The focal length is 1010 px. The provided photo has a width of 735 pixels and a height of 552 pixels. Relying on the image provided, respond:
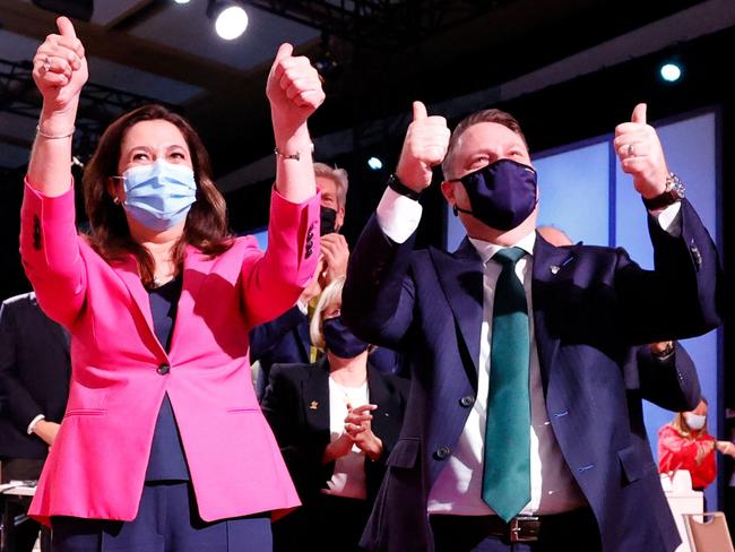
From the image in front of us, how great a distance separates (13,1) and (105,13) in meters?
0.78

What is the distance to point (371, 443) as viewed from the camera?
115 inches

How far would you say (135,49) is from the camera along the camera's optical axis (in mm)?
9688

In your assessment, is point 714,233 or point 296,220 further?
point 714,233

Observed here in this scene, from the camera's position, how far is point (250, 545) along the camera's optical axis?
5.89ft

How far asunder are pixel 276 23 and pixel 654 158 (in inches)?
300

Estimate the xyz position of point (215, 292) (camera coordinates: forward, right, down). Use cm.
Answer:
(194, -29, 3)

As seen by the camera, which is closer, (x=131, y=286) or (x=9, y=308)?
(x=131, y=286)

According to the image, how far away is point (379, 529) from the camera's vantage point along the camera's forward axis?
1.96 meters

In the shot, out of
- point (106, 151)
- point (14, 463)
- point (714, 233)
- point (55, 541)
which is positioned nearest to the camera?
point (55, 541)

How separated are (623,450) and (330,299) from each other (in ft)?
5.20

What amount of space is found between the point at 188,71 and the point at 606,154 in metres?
4.43

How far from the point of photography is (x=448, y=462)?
6.05ft

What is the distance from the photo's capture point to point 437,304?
1.97 metres

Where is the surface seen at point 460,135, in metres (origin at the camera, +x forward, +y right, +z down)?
(2.13, 0.20, -0.30)

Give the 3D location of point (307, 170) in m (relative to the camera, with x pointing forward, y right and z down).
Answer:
(1.91, -0.11, -0.20)

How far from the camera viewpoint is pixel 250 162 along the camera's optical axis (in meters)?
11.7

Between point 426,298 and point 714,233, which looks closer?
point 426,298

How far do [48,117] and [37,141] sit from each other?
0.17 ft

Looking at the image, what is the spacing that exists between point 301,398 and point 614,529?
1.54 m

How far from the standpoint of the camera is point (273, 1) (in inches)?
320

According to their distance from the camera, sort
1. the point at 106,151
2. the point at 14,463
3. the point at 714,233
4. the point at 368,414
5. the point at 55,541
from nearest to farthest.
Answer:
the point at 55,541 < the point at 106,151 < the point at 368,414 < the point at 14,463 < the point at 714,233

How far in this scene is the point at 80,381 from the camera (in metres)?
1.85
